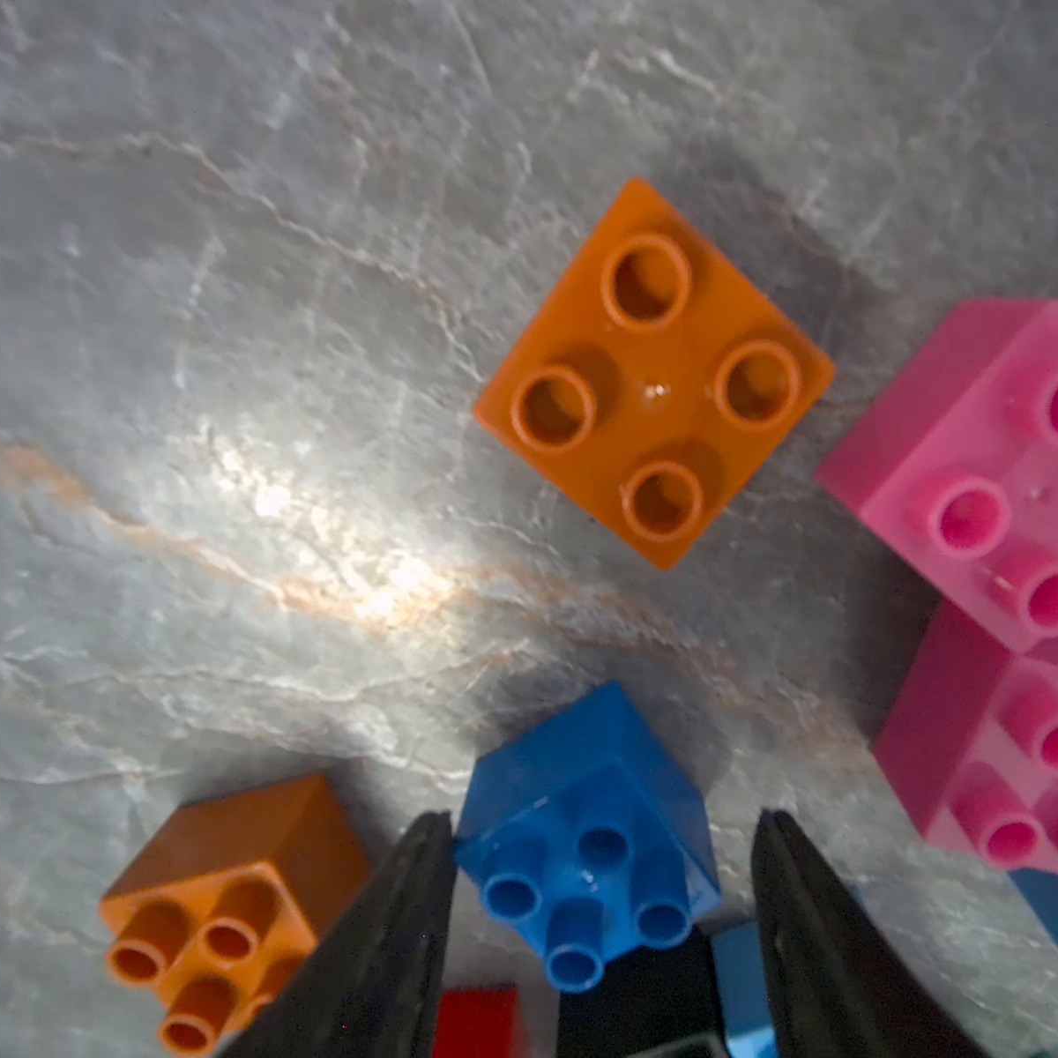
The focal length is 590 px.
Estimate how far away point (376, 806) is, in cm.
11.2
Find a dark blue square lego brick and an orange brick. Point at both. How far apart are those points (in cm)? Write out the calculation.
Dark blue square lego brick: pixel (584, 831), depth ≈ 8.6 cm
Orange brick: pixel (655, 383), depth ≈ 7.0 cm
Difference in the image plane ≈ 5.8 cm
Depth difference = 8.6 - 7.0 = 1.6 cm
Total distance = √(difference in the image plane² + depth difference²) = √(5.8² + 1.6²) = 6.0 cm
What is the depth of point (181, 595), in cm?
9.9
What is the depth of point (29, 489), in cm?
9.3
